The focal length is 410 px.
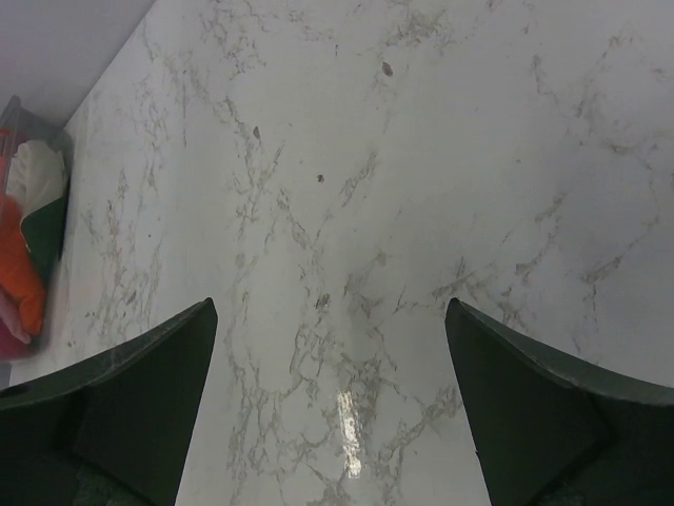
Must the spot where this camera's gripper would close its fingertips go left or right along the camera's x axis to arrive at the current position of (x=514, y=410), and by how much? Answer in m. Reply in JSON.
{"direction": "right", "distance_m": 0.044}

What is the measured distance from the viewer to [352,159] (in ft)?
0.861

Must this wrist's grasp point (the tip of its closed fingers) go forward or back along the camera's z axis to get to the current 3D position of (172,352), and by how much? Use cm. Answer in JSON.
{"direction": "back", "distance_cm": 3.9}

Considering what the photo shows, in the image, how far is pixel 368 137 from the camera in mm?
257

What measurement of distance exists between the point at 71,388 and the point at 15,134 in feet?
2.648

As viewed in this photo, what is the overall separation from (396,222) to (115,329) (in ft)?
1.226

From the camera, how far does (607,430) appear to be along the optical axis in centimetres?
6.3

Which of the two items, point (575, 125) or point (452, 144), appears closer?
point (575, 125)

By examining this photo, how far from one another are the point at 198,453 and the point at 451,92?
12.26 inches

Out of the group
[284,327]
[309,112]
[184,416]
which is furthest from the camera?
[309,112]

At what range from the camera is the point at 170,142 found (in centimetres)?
44.3

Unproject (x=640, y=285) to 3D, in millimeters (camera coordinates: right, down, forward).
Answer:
(116, 12, 154)

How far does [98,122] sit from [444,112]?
1.948 feet

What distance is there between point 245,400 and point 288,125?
20.4 centimetres

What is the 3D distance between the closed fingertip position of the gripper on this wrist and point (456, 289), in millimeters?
82

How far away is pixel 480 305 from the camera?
7.60 inches

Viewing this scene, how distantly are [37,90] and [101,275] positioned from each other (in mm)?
390

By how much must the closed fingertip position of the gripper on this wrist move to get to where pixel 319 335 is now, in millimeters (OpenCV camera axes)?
(-8, 30, 107)

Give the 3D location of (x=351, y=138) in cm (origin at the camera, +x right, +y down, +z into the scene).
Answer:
(1.0, -7.5, 26.6)

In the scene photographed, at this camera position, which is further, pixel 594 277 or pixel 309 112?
pixel 309 112

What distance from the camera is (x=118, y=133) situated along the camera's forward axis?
0.555 metres

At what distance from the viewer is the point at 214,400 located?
31.6 centimetres

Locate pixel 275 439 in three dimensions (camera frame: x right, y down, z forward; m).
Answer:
(-0.039, 0.120, 0.266)

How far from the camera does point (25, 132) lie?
2.263ft

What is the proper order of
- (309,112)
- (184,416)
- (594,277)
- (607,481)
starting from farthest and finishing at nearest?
(309,112)
(594,277)
(184,416)
(607,481)

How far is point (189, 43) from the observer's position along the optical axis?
0.456 metres

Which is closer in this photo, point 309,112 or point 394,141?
point 394,141
